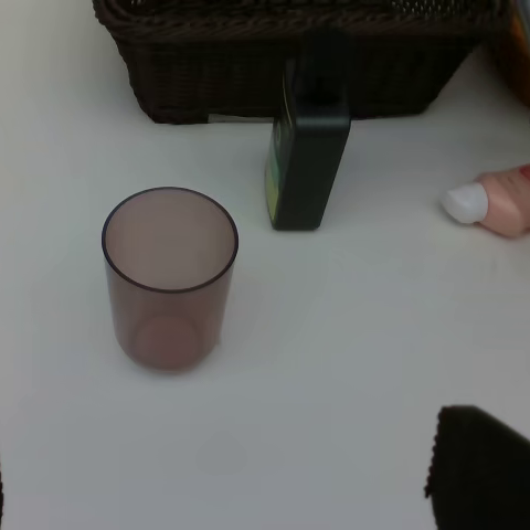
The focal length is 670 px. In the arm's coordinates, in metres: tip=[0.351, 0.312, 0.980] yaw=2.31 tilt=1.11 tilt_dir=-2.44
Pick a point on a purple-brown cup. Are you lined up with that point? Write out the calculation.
Purple-brown cup: at (169, 277)
Spot straight below the gripper: below the picture
Error right in the picture: about -0.001 m
Error up in the picture: about 0.208 m
Picture right, in the arm's axes = (cos(yaw), sin(yaw)) = (cos(2.31), sin(2.31)) = (-0.674, 0.739)
Picture up, in the arm's axes = (-sin(yaw), cos(yaw)) = (-0.739, -0.674)
Move = error right * picture right + error up * picture up = -0.001 * (-0.674, 0.739) + 0.208 * (-0.739, -0.674) = (-0.153, -0.141) m
Goal = tip + move = (0.351, 0.312) + (-0.153, -0.141) = (0.198, 0.171) m
Distance to move = sqrt((-0.153)^2 + (-0.141)^2) = 0.208 m
Lined up (within 0.02 m)? 0.208 >= 0.02, so no
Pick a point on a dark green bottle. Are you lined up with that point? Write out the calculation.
Dark green bottle: at (310, 155)
Spot straight below the gripper: below the picture
Error right in the picture: about 0.089 m
Error up in the picture: about 0.286 m
Picture right, in the arm's axes = (cos(yaw), sin(yaw)) = (cos(2.31), sin(2.31)) = (-0.674, 0.739)
Picture up, in the arm's axes = (-sin(yaw), cos(yaw)) = (-0.739, -0.674)
Move = error right * picture right + error up * picture up = 0.089 * (-0.674, 0.739) + 0.286 * (-0.739, -0.674) = (-0.271, -0.127) m
Goal = tip + move = (0.351, 0.312) + (-0.271, -0.127) = (0.080, 0.185) m
Distance to move = sqrt((-0.271)^2 + (-0.127)^2) = 0.299 m
Lined up (within 0.02 m)? 0.299 >= 0.02, so no
